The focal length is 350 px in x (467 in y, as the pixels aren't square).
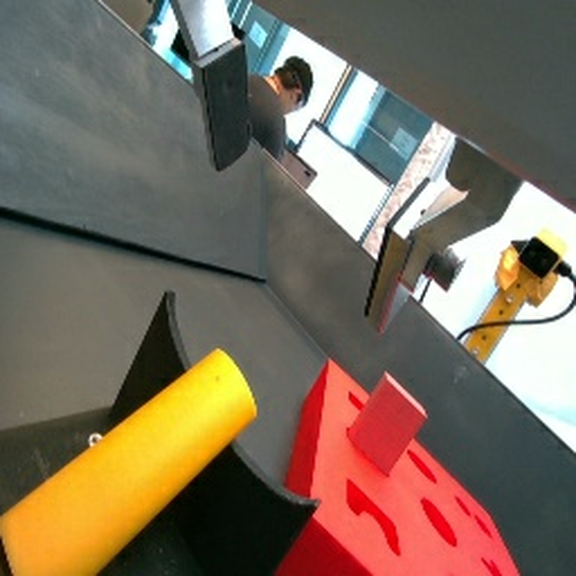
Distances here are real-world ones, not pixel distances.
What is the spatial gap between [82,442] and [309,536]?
130mm

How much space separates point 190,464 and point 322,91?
5.006 m

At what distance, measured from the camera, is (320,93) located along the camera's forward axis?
4.692 meters

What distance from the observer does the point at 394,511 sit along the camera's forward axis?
25.7cm

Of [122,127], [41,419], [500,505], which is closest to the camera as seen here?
[41,419]

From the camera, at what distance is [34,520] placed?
0.124 metres

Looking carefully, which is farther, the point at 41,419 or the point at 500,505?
the point at 500,505

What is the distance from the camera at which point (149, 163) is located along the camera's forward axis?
42.4cm

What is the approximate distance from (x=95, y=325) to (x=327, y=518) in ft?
0.653

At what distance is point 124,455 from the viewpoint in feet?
0.463

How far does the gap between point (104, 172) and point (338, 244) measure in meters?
0.390

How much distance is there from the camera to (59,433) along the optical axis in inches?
7.14

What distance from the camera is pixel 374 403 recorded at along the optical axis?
11.30 inches

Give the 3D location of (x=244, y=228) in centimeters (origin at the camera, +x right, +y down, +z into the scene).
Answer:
(-6.4, -7.7, 60.4)

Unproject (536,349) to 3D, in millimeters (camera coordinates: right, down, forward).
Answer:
(1276, 233, 1739)

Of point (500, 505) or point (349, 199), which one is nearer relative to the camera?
point (500, 505)

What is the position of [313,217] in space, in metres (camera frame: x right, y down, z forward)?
(0.060, -0.099, 0.653)

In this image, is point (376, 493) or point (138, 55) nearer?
point (376, 493)

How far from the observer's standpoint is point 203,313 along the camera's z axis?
1.326ft

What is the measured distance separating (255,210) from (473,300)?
0.714m

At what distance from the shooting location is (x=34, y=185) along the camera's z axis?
301mm

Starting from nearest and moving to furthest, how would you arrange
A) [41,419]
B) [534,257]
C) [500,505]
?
[41,419] < [500,505] < [534,257]

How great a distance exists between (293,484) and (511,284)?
1.578ft
